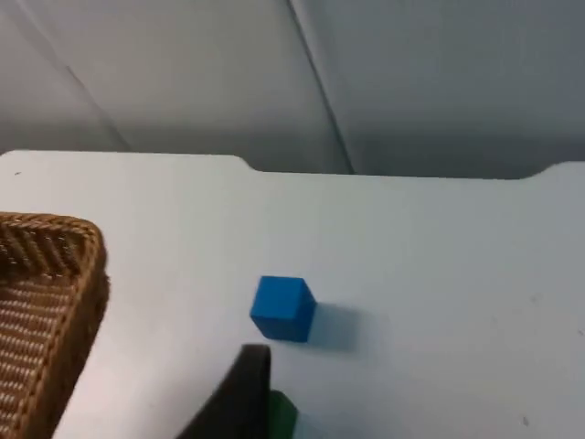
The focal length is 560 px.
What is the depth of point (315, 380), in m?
0.57
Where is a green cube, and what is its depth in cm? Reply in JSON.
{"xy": [284, 414], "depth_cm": 52.4}
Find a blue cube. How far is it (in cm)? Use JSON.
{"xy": [281, 308], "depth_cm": 57.0}
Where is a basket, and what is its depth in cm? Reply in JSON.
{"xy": [46, 303], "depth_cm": 51.9}
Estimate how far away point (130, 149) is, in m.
1.00
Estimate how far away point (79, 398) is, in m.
0.64
